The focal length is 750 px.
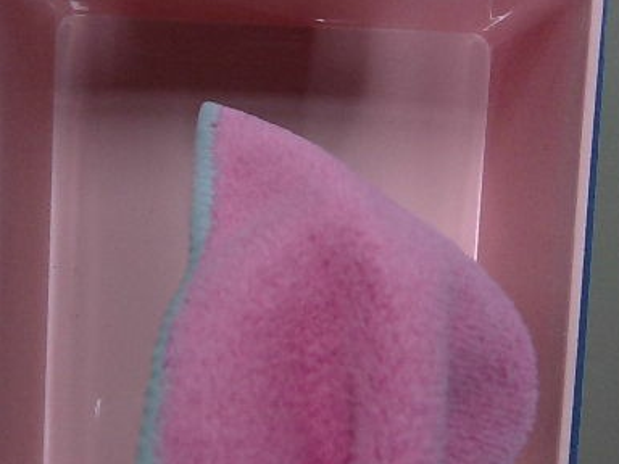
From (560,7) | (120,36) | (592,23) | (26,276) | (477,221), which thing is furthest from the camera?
(477,221)

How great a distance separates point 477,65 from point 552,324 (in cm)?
14.7

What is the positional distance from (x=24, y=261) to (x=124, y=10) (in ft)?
0.437

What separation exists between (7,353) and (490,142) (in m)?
0.256

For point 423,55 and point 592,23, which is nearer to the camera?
point 592,23

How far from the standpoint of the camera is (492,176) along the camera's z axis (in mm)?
383

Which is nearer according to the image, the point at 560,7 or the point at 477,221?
the point at 560,7

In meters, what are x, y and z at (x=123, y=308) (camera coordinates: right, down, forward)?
(-0.096, 0.040, 0.381)

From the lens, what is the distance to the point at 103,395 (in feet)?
1.261

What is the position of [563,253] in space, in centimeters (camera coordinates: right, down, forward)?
(10.1, 0.9, 30.5)

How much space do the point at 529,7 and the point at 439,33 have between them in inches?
2.49

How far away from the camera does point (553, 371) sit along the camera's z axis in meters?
0.309

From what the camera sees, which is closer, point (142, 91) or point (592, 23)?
point (592, 23)

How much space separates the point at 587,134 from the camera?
29.4 cm

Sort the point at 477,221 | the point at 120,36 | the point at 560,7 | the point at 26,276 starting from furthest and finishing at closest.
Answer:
the point at 477,221 → the point at 120,36 → the point at 26,276 → the point at 560,7

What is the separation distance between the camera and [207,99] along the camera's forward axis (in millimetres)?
379

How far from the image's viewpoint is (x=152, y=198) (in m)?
0.379

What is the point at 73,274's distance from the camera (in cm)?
37.8

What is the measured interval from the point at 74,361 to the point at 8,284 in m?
0.072

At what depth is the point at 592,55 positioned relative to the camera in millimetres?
292

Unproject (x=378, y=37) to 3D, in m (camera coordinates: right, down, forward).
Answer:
(0.035, -0.100, 0.386)

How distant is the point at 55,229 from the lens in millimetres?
376

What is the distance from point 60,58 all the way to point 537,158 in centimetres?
23.5
